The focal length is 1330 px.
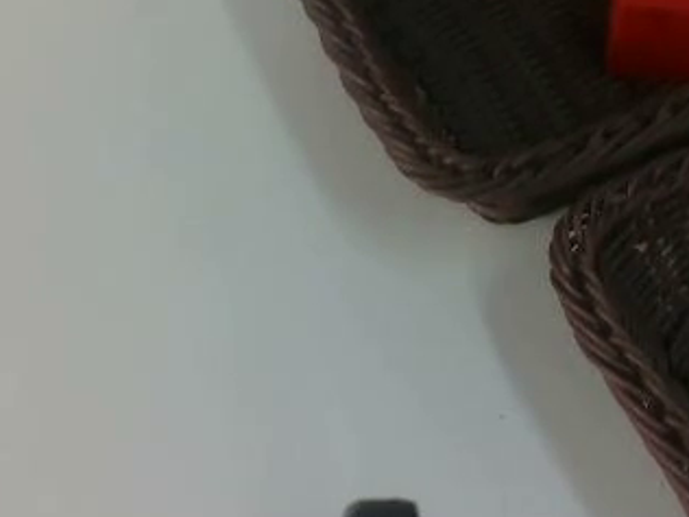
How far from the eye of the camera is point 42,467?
19.47 inches

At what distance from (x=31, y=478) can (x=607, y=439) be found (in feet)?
0.68

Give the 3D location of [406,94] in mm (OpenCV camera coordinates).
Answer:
(22, -59, 483)

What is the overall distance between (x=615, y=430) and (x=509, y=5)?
0.646 feet

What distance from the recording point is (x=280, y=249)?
535 millimetres

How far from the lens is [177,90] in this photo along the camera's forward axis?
0.58 m

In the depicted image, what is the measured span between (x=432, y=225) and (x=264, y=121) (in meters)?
0.09

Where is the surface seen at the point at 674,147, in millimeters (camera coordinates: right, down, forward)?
(118, -40, 470)

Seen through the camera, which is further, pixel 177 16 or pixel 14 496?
pixel 177 16

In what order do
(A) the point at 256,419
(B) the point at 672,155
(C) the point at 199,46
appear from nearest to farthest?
(B) the point at 672,155 < (A) the point at 256,419 < (C) the point at 199,46

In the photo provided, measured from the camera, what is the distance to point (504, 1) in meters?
0.57

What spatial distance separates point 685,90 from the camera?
0.47 metres

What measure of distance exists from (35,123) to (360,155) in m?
0.14

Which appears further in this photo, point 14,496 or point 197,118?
point 197,118

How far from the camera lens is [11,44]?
23.89 inches

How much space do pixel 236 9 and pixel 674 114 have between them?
0.738 ft

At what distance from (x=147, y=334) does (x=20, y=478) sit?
69 millimetres

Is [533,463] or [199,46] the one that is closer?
[533,463]

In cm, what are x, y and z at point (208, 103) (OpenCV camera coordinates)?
(-5.8, -6.6, 57.9)

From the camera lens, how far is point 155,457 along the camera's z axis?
49.2cm

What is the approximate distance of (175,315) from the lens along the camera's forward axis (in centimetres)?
52.3

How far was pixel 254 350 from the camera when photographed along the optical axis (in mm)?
512

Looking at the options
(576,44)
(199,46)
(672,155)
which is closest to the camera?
(672,155)
